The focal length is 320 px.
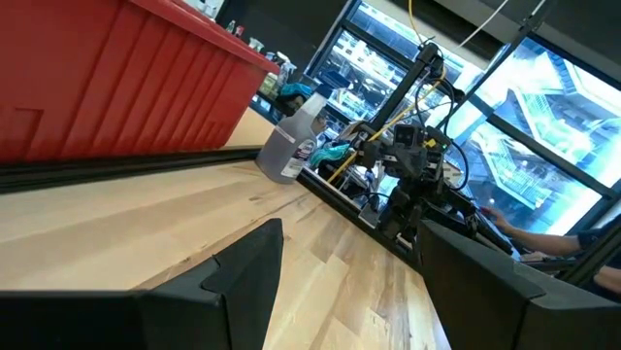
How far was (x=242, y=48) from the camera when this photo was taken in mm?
475

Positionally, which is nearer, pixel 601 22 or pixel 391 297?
pixel 391 297

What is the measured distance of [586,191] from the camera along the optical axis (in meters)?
3.222

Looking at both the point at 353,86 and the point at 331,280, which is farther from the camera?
the point at 353,86

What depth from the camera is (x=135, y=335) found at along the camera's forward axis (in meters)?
0.036

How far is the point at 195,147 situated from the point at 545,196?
3881 mm

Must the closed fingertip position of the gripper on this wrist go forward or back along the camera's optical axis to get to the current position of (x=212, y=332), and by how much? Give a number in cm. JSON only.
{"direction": "back", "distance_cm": 5.6}

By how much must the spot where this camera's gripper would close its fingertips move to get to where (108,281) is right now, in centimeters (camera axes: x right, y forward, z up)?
(-17.5, 14.0, -6.3)

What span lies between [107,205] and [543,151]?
401.1 cm

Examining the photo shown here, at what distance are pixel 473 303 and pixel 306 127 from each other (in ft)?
2.177

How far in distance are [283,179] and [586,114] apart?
383.3 cm

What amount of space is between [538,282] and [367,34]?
3.908m

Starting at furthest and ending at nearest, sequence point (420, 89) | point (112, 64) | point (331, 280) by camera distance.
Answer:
point (420, 89) > point (331, 280) > point (112, 64)

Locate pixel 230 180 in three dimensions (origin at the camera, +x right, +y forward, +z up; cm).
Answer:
(-15.1, 57.3, -0.2)

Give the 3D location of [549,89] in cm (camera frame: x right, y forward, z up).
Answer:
(247.0, 324.5, 92.9)

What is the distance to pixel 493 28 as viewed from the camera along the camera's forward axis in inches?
128.20

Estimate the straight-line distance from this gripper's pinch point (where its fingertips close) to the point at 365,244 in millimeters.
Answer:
631

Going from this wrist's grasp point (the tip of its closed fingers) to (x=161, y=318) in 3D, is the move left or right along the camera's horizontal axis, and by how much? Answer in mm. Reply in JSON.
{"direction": "left", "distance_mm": 29}

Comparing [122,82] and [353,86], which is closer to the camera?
[122,82]

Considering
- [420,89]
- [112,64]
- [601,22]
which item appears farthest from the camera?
[601,22]

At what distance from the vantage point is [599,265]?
2.105 ft

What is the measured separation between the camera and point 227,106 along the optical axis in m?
0.576

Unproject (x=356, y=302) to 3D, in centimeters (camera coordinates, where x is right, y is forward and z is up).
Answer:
(6.5, 46.8, -18.5)

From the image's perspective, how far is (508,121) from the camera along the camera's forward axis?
3.367 m

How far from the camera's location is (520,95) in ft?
10.895

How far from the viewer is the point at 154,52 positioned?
1.161 feet

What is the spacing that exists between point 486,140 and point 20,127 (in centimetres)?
384.0
